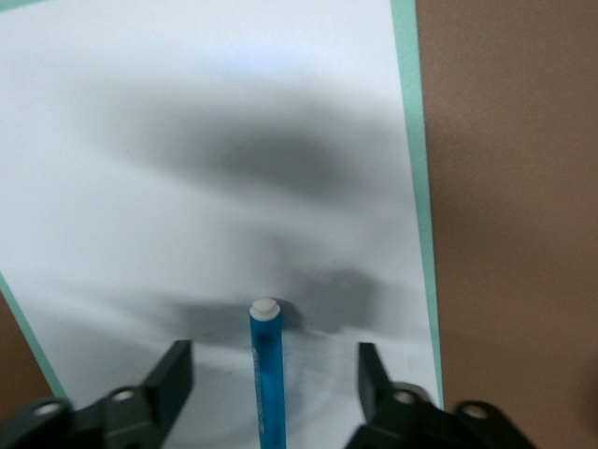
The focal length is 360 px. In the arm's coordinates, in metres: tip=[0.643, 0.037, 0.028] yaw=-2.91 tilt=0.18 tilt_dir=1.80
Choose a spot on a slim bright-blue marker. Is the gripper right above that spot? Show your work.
Slim bright-blue marker: at (266, 374)
Where the gripper would land: (279, 335)
Error right in the picture ≈ -0.006 m
Error up in the picture ≈ -0.023 m
Picture right, in the arm's axes = (cos(yaw), sin(yaw)) = (cos(-2.91), sin(-2.91)) = (-0.973, -0.230)
Picture up, in the arm's axes = (-sin(yaw), cos(yaw)) = (0.230, -0.973)
Move = error right × picture right + error up × picture up = -0.006 × (-0.973, -0.230) + (-0.023) × (0.230, -0.973) = (0.001, 0.024) m
Goal = tip + move = (0.643, 0.037) + (0.001, 0.024) = (0.644, 0.061) m
Distance to move = √(0.001² + 0.024²) = 0.024 m
Lined up (within 0.02 m)? 0.024 ≥ 0.02, so no
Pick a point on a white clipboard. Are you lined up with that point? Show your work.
White clipboard: at (234, 168)
Where the gripper would land: (279, 335)
Error right in the picture ≈ -0.019 m
Error up in the picture ≈ 0.081 m
Picture right, in the arm's axes = (cos(yaw), sin(yaw)) = (cos(-2.91), sin(-2.91)) = (-0.973, -0.230)
Picture up, in the arm's axes = (-sin(yaw), cos(yaw)) = (0.230, -0.973)
Move = error right × picture right + error up × picture up = -0.019 × (-0.973, -0.230) + 0.081 × (0.230, -0.973) = (0.037, -0.074) m
Goal = tip + move = (0.643, 0.037) + (0.037, -0.074) = (0.680, -0.037) m
Distance to move = √(0.037² + (-0.074)²) = 0.083 m
Lined up (within 0.02 m)? 0.083 ≥ 0.02, so no
